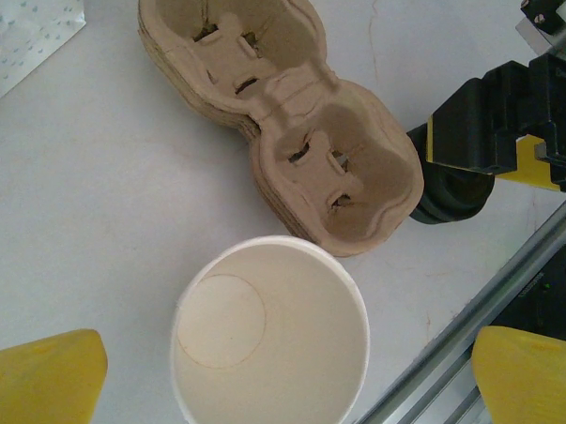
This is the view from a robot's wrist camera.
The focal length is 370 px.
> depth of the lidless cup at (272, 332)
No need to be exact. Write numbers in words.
twenty-five centimetres
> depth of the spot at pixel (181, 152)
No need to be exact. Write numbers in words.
twenty-six centimetres
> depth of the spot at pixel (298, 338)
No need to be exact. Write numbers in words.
twenty-one centimetres
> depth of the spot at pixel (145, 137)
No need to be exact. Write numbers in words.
twenty-five centimetres
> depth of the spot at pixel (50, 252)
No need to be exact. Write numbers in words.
twenty-two centimetres
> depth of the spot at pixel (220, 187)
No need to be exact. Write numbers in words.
twenty-seven centimetres
